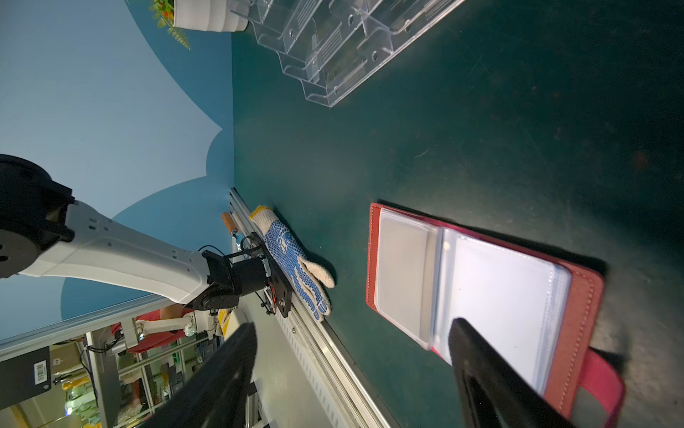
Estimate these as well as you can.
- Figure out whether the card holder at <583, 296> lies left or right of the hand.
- right
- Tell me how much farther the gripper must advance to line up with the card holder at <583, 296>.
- ~0.027m
